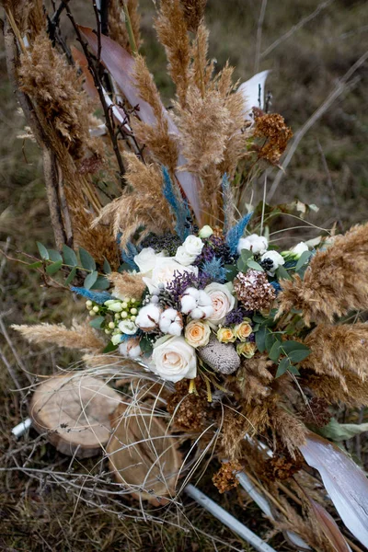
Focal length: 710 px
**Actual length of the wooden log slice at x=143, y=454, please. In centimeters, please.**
roughly 17.3 cm

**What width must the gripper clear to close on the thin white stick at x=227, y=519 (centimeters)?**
roughly 1.9 cm

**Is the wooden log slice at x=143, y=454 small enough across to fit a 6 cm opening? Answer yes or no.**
no

